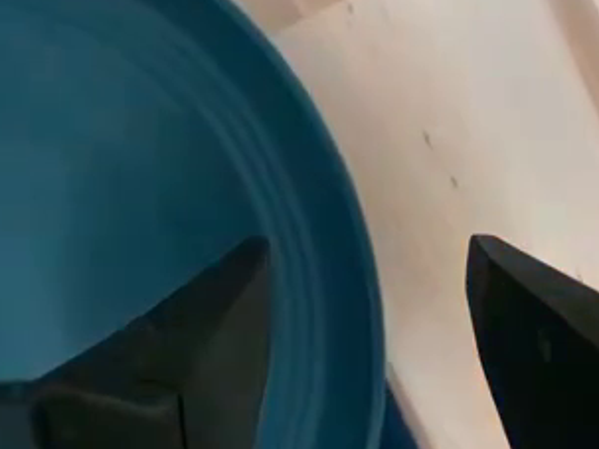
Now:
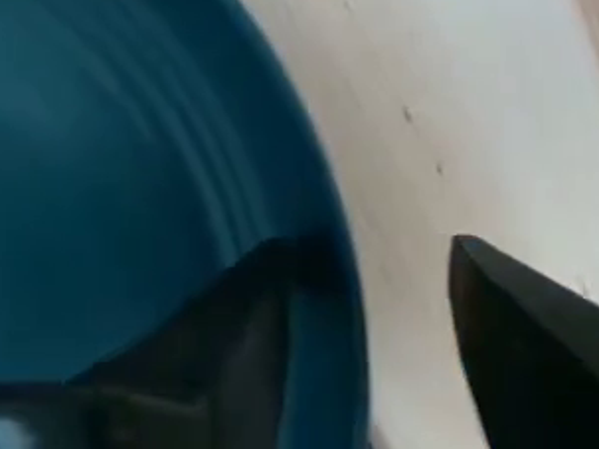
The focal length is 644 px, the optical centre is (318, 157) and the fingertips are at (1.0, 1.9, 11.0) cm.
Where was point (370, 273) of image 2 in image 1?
[398, 271]
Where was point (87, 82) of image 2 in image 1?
[160, 108]
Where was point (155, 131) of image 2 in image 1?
[213, 146]
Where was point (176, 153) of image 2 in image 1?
[231, 166]
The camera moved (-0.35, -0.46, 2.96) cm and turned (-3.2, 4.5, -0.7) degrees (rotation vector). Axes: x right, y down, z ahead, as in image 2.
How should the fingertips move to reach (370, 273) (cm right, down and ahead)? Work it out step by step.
In image 1: (398, 271)
Lens distortion: small
Corrected for the turn = (398, 271) rotated by (3.2, -4.5, 0.7) degrees = (345, 234)
Shift in y = 234 - 273 = -39 px
Pixels from centre = 234 - 157 = 77 px
Depth = (focal length * move down - pixels from centre * move ahead) / shift = (644 * (-0.46) - 77 * 2.96) / (-39) = (-296.24 - 227.92) / (-39) = -524.16 / (-39) = 13.4 cm
Right of the camera = (x - centre x) * depth / focal length = (370 - 318) * 13.4 / 644 = 1.1 cm
Down from the camera = (y - centre y) * depth / focal length = (273 - 157) * 13.4 / 644 = 2.4 cm
Offset = (right, down, depth) - fingertips = (1.1, 2.4, 13.4) - (1.0, 1.9, 11.0) = (0.1, 0.5, 2.4) cm
Between the fingers? no
